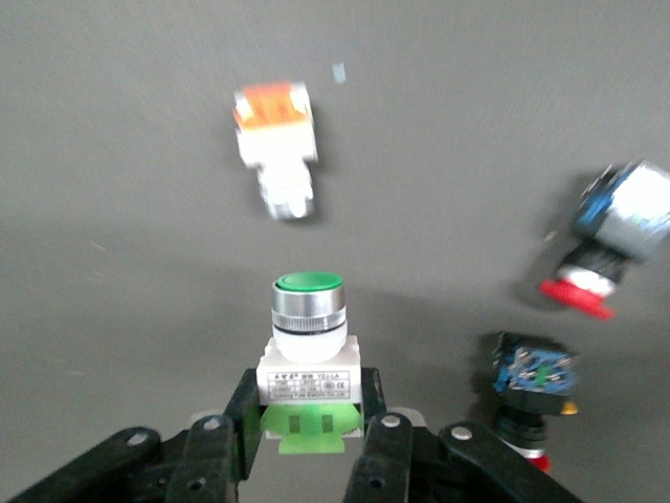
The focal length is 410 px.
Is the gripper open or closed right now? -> Closed around a switch
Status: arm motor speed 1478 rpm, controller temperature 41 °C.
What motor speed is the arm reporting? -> The arm motor speed is reported as 1478 rpm.
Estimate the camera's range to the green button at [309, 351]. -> Roughly 145 millimetres.
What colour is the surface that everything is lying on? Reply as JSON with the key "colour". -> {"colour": "grey"}
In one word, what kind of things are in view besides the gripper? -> Switches
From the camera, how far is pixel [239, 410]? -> Roughly 128 millimetres.
